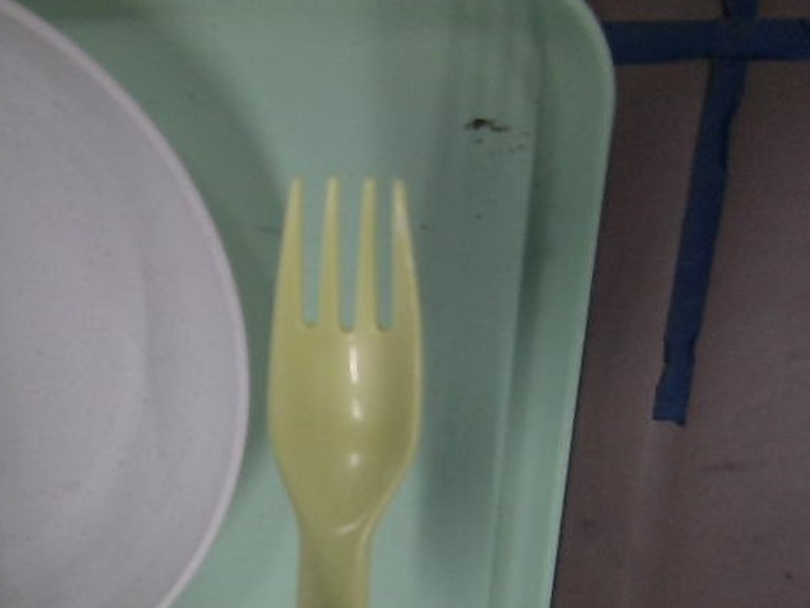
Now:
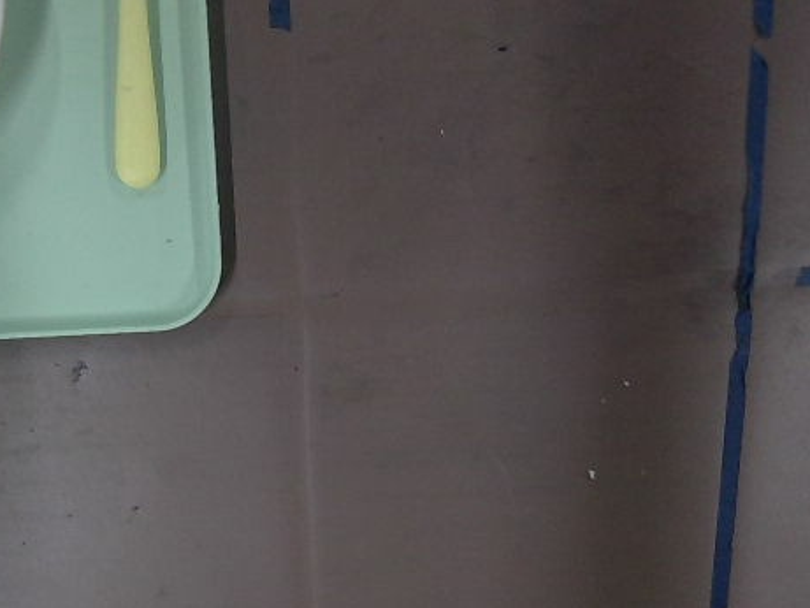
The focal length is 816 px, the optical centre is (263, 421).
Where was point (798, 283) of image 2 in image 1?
out of view
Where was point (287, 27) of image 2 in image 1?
[680, 421]
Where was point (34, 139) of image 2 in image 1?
[251, 574]
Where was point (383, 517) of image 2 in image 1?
out of view
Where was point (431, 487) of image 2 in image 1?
out of view
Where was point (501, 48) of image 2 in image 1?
out of view
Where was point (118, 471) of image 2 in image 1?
out of view
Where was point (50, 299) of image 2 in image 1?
out of view
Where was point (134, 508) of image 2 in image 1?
out of view
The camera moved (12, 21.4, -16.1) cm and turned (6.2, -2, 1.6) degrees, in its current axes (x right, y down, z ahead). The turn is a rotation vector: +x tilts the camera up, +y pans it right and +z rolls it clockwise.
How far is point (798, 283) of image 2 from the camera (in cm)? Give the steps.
Match in image 1: out of view, so can't triangulate
Estimated depth ≈ 42.1 cm
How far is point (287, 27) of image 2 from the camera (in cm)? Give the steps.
Match in image 1: (680, 421)
Lens distortion: small
Corrected for the turn = (680, 421) rotated by (-6.2, 2, -1.6) degrees = (720, 498)
Parallax in y = 498 − 27 = 471 px
Pixels from centre = 498 − 421 = 77 px
Depth = (focal length × move down − pixels from centre × move ahead) / parallax = (816 × 21.4 − 77 × (-16.1)) / 471 = (17462.4 − (-1239.7)) / 471 = 18702.1 / 471 = 39.7 cm
